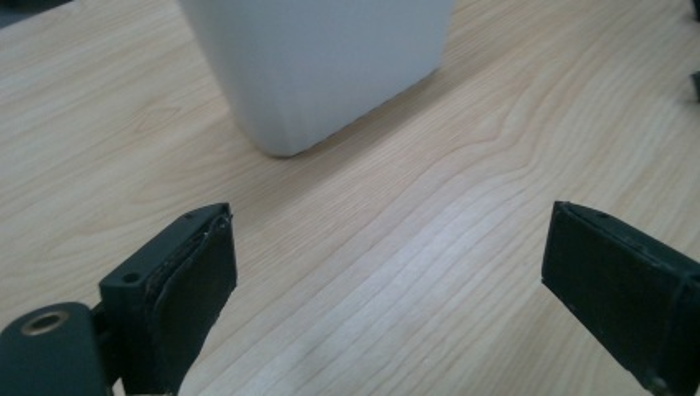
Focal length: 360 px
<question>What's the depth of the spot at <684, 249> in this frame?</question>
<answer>18.0 cm</answer>
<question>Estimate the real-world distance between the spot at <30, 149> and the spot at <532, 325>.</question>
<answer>31.1 cm</answer>
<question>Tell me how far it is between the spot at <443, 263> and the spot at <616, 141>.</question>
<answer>14.0 cm</answer>
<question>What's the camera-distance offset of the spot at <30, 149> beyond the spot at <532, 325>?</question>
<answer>6.5 cm</answer>
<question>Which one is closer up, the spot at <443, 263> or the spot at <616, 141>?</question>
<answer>the spot at <443, 263></answer>
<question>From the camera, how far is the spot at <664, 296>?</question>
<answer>6.3 cm</answer>
